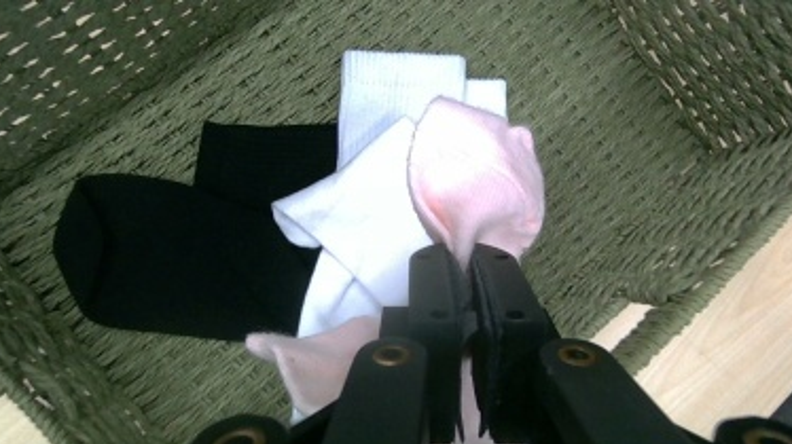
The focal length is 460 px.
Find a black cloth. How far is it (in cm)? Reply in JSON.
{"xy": [183, 265], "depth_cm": 23.9}
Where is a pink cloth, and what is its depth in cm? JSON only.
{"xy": [475, 174], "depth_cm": 13.5}
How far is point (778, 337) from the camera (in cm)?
32.2
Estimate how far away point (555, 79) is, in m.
0.29
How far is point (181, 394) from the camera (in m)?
0.25
